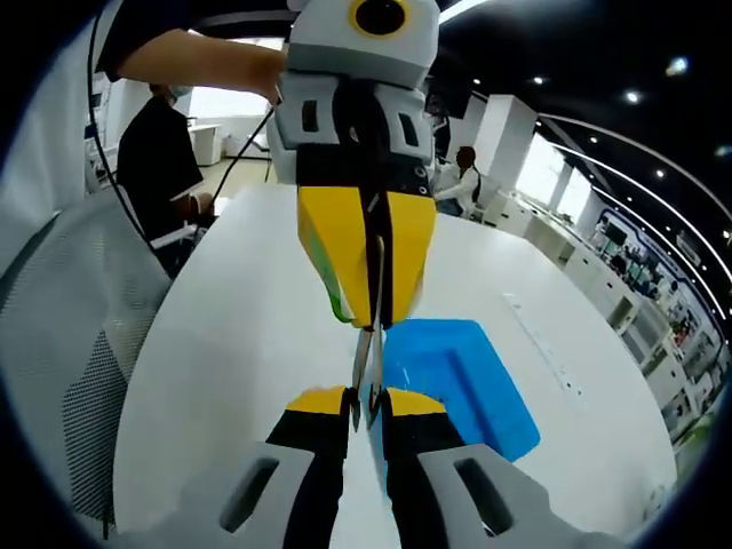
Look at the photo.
1. Relative to the camera, is pixel <394, 146> farther off than pixel <262, 334>?
No.
2. Are the camera and pixel <407, 361> separated by more than 5 inches?
Yes.
3. is pixel <471, 426> nearer to camera compared to pixel <331, 213>
No.
4. distance pixel <452, 193> and pixel <407, 361>
I need it in inches. Tell me briefly.
Around 84.1 inches, point to point.
